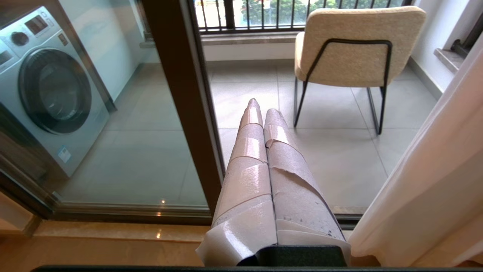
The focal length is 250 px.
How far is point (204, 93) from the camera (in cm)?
65.6
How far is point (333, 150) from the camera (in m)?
1.572
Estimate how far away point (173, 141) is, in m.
0.804
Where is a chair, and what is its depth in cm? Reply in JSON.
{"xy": [359, 45], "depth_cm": 121.3}
